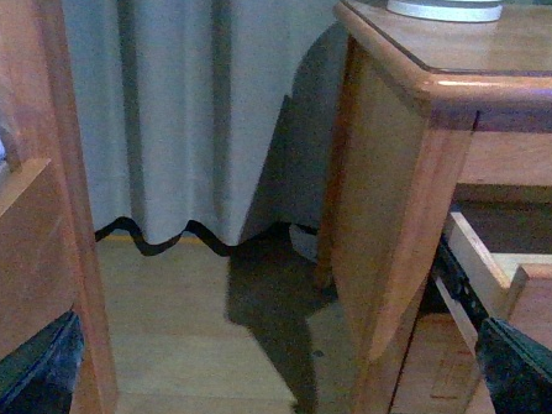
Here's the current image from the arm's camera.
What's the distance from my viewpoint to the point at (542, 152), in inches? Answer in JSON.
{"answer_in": 16.1}
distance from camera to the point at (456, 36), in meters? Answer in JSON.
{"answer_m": 0.497}
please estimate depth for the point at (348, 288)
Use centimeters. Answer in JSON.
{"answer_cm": 60.6}
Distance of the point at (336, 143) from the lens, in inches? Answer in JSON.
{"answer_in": 28.3}
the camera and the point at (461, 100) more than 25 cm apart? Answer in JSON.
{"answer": true}
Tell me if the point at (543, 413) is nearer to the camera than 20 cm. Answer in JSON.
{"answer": true}
